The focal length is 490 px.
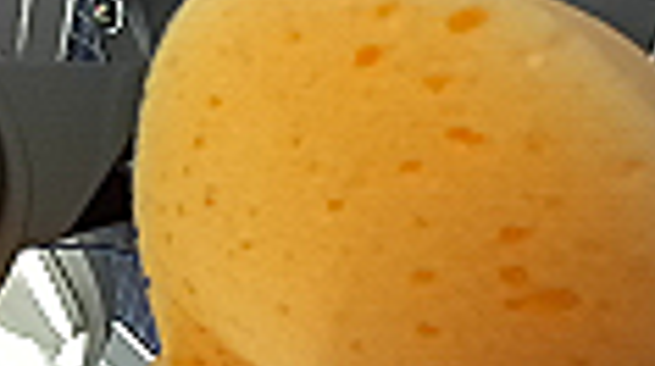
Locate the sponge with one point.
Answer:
(419, 191)

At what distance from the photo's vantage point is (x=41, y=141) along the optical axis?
19.9cm

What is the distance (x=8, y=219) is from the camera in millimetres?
146

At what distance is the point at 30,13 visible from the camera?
112.9cm

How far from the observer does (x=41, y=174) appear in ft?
0.651

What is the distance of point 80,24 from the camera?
3.465 ft

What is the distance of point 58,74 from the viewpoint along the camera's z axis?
0.214m
